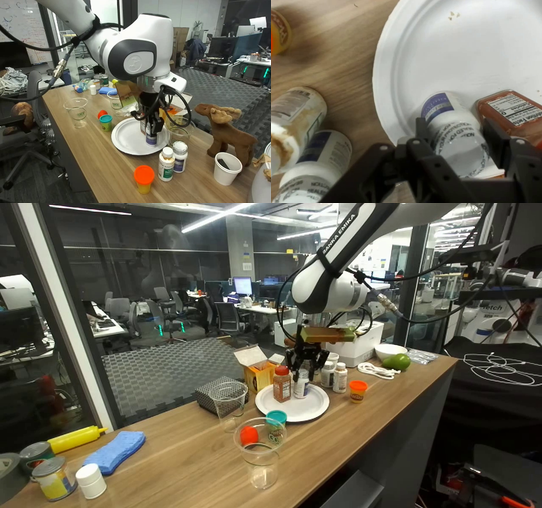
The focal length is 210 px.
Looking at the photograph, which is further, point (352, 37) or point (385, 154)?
point (352, 37)

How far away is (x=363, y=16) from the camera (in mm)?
188

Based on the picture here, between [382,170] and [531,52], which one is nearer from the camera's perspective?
[382,170]

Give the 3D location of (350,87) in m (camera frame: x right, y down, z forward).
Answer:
(-0.054, -0.013, 0.210)

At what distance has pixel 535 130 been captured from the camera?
0.156m

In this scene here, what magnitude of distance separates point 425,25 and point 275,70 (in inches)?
5.56

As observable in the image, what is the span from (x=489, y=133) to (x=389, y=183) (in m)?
0.079

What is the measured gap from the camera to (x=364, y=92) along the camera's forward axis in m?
0.213

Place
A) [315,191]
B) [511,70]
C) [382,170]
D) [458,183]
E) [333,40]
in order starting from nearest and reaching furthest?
[458,183] < [382,170] < [315,191] < [333,40] < [511,70]

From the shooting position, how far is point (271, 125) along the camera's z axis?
13.8cm

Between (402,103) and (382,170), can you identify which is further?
(402,103)

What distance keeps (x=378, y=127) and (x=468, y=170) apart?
0.106 m

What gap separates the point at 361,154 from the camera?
23.7 cm

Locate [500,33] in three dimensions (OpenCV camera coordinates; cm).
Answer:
(9.0, -6.6, 20.1)

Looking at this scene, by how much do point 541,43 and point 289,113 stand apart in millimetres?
232

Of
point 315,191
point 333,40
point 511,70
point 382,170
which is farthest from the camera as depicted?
point 511,70

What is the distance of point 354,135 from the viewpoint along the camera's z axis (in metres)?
0.228

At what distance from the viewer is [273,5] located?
0.181 metres

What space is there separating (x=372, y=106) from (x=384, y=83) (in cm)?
3.9

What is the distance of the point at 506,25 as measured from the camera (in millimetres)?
198

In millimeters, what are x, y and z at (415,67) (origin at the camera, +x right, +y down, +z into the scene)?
(8, -33, 205)

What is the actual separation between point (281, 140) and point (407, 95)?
111mm

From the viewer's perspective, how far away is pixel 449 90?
217 millimetres
